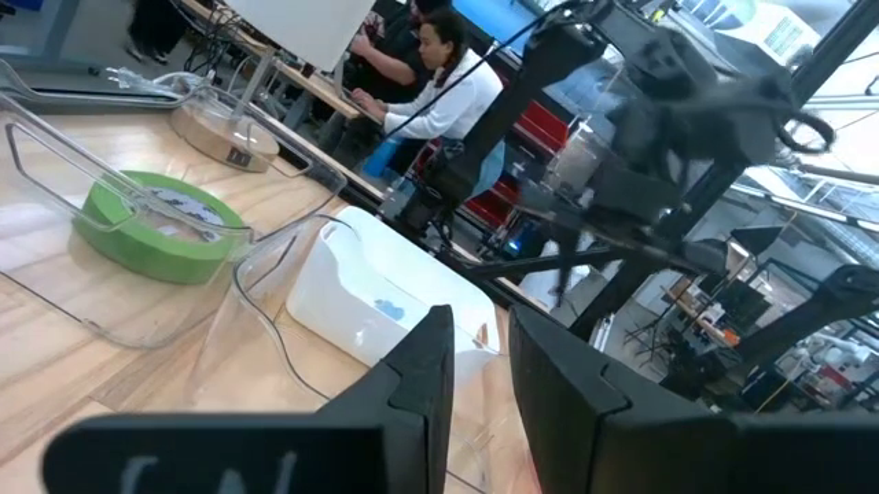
left or right for the green tape located at (147, 246)
Answer:
Left.
Give the along-axis distance from the fingertip plane to the green tape located at (147, 246). A rough figure will do. Write numbers in words.
Answer:
Twenty-one centimetres.
